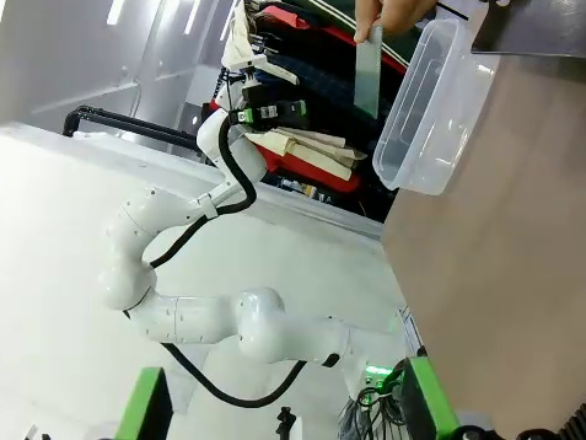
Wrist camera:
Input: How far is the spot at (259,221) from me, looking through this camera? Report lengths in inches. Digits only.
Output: 79.4
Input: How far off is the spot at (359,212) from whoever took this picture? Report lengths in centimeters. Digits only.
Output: 243.3
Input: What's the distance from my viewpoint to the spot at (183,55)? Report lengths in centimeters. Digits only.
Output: 548.7
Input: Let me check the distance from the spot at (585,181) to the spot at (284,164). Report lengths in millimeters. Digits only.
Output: 1792
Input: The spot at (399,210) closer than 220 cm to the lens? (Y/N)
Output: Y.
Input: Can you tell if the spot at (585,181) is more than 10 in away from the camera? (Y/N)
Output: Y.
